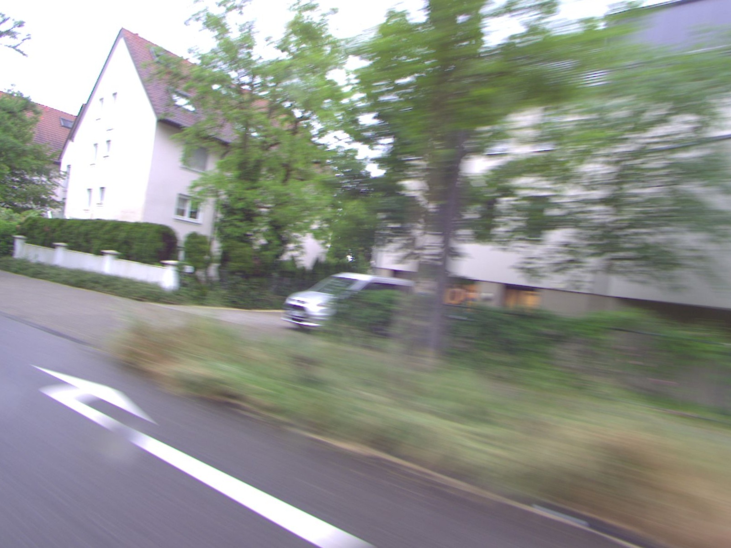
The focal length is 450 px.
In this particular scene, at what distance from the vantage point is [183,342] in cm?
647

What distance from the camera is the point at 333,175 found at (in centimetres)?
1023

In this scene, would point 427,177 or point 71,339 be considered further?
point 71,339

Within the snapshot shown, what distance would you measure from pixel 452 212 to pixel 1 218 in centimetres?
2995

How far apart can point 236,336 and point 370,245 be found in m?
4.44

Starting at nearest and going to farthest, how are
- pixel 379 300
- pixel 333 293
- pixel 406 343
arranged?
pixel 406 343, pixel 379 300, pixel 333 293

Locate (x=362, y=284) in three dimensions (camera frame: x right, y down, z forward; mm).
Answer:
(-61, 293, 12735)

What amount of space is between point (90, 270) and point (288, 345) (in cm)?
1491

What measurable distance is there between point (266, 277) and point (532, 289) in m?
10.3

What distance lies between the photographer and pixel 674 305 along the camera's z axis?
465 inches

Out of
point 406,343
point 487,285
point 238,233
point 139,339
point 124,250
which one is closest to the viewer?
point 406,343

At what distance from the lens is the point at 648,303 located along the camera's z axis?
12194 mm

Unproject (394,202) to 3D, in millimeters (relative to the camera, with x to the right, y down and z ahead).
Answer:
(692, -1591, 10420)

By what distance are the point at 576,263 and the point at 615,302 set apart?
96.9 inches

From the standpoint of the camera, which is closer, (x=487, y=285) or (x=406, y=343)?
(x=406, y=343)

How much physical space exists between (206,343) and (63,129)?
5023 centimetres

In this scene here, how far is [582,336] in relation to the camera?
24.6ft

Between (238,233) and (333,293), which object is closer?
(333,293)

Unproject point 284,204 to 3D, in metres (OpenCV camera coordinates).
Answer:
(-3.52, -2.92, 20.01)

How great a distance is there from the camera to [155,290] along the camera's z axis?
1498 cm

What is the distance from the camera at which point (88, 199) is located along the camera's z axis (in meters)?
28.6

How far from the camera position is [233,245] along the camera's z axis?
1712cm

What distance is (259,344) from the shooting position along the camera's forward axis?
8.05 meters
